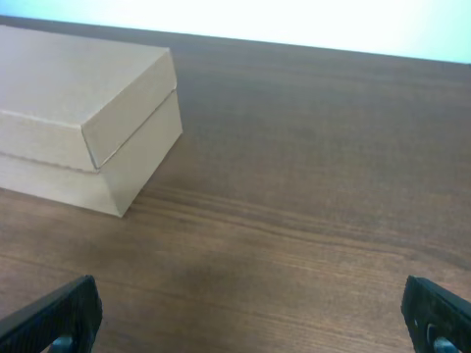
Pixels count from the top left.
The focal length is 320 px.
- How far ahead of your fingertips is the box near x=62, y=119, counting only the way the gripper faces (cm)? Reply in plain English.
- The forward distance from the fingertips along the approach axis to the box near x=62, y=119 is 14.2 centimetres.
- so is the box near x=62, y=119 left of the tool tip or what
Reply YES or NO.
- YES
